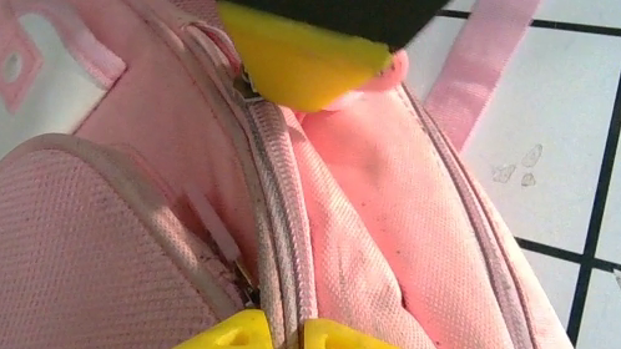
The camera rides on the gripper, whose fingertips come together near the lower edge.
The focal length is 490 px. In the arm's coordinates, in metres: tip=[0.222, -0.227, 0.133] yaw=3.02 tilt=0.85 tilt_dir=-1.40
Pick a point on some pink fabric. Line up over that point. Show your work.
Pink fabric: pixel (508, 3)
Spot straight below the gripper: (370, 341)
Gap right in the image ≈ 0.075 m
Gap up in the image ≈ 0.148 m
Image right, in the arm's axes = (cos(yaw), sin(yaw)) = (cos(3.02), sin(3.02)) = (-0.993, 0.121)
Image up, in the arm's axes = (-sin(yaw), cos(yaw)) = (-0.121, -0.993)
Move = gap right * image right + gap up * image up = 0.075 * (-0.993, 0.121) + 0.148 * (-0.121, -0.993) = (-0.092, -0.138) m
Target = tip + move = (0.222, -0.227) + (-0.092, -0.138) = (0.130, -0.365) m
Length of the move = sqrt((-0.092)^2 + (-0.138)^2) = 0.166 m
Lined up to begin with (within 0.02 m)? 0.166 >= 0.02, so no
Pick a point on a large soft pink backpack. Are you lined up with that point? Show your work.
Large soft pink backpack: pixel (90, 200)
Spot straight below the gripper: (370, 341)
Gap right in the image ≈ -0.059 m
Gap up in the image ≈ 0.037 m
Image right, in the arm's axes = (cos(yaw), sin(yaw)) = (cos(3.02), sin(3.02)) = (-0.993, 0.121)
Image up, in the arm's axes = (-sin(yaw), cos(yaw)) = (-0.121, -0.993)
Move = gap right * image right + gap up * image up = -0.059 * (-0.993, 0.121) + 0.037 * (-0.121, -0.993) = (0.054, -0.044) m
Target = tip + move = (0.222, -0.227) + (0.054, -0.044) = (0.276, -0.271) m
Length of the move = sqrt(0.054^2 + (-0.044)^2) = 0.070 m
Lined up (within 0.02 m)? 0.070 >= 0.02, so no
